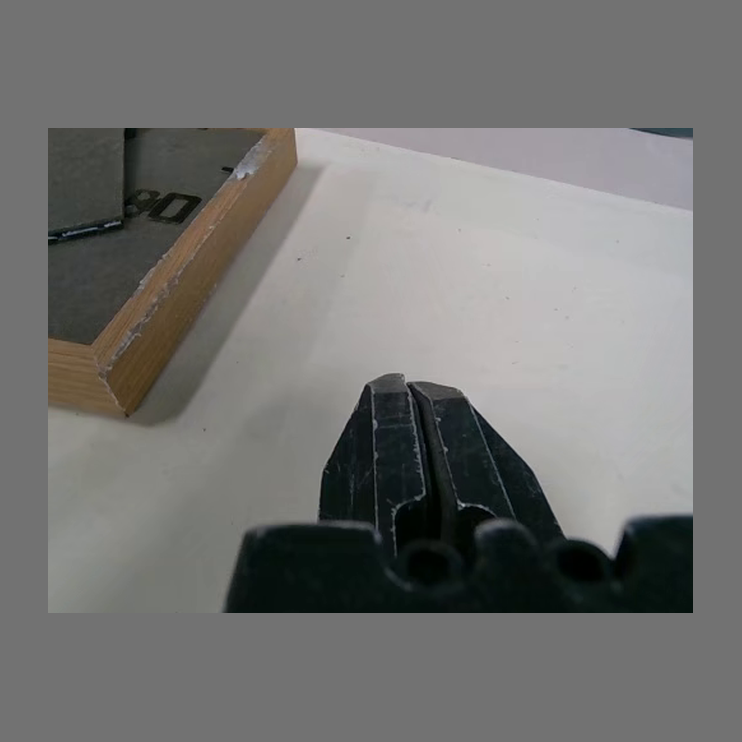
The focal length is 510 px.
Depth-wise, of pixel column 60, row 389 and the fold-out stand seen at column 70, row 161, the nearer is pixel column 60, row 389.
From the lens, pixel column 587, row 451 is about 13.6 centimeters away.
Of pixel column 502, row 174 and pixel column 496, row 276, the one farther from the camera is pixel column 502, row 174.
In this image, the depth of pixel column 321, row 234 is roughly 20.5 centimeters.
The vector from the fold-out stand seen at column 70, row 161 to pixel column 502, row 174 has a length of 18.7 centimeters.
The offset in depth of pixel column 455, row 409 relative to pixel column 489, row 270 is -11.1 centimeters.
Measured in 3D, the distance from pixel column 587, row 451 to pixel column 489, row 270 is 8.2 centimeters.
